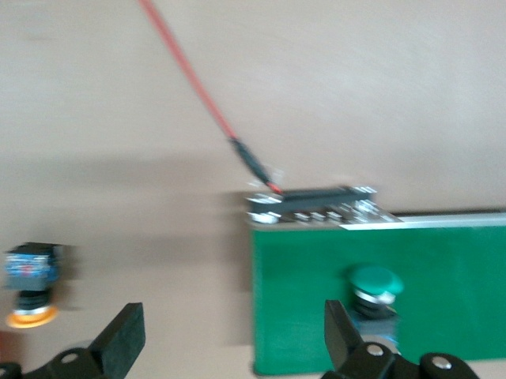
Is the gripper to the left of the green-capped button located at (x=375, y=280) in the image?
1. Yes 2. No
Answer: 1.
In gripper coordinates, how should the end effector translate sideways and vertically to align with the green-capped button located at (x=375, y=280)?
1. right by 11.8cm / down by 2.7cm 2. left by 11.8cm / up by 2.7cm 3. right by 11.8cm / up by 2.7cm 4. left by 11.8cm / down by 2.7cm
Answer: 1.
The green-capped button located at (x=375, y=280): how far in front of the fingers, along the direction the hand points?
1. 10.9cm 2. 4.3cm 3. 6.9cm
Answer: 1.
